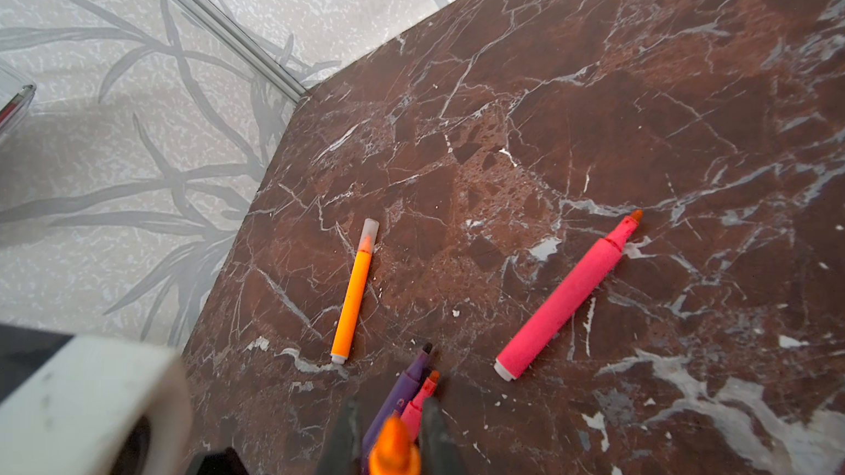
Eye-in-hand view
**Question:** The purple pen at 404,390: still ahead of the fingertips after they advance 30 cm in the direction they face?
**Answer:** no

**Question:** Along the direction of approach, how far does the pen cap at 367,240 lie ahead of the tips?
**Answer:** 26.1 cm

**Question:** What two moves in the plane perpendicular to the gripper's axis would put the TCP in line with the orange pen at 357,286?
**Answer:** left 2.4 cm, then down 13.8 cm

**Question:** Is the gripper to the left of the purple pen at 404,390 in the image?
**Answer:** yes

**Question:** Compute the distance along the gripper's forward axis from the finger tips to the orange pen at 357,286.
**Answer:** 22.1 cm

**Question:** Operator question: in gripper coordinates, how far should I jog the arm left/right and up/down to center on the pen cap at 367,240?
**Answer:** left 1.4 cm, then down 11.4 cm

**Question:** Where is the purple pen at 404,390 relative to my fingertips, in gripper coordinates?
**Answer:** right 1.6 cm, then down 14.2 cm, then forward 11.7 cm

